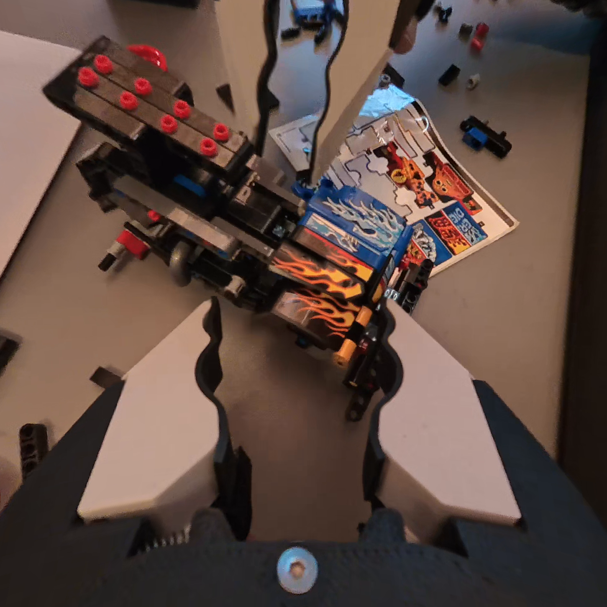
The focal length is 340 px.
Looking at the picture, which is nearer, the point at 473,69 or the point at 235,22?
the point at 235,22

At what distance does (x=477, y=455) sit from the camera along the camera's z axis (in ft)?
0.22

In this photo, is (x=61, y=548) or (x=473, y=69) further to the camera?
(x=473, y=69)

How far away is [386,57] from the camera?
0.15 m

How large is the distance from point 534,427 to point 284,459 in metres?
0.14

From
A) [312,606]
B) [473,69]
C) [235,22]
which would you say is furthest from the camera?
[473,69]

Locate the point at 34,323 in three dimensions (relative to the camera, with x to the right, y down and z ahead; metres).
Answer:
(-0.143, 0.012, 0.177)

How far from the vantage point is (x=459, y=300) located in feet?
0.68

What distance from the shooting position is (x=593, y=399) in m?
0.18

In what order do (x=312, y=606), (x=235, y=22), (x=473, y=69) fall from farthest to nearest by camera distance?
(x=473, y=69)
(x=235, y=22)
(x=312, y=606)

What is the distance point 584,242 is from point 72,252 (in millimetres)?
316

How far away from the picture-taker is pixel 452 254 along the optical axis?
0.22 m

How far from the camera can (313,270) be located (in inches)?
5.29

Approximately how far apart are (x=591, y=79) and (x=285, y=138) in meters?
0.26

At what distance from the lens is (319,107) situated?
258 mm

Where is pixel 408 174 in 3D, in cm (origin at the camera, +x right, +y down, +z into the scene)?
(7.2, -8.6, 24.2)

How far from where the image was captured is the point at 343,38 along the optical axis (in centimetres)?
15.2

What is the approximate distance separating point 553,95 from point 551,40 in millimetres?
64

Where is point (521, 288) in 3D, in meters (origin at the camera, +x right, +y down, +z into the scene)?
(0.137, -0.008, 0.216)

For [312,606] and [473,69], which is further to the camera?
[473,69]

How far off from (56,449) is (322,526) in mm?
130

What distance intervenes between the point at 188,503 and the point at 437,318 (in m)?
0.18

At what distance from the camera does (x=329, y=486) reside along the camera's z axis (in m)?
0.16
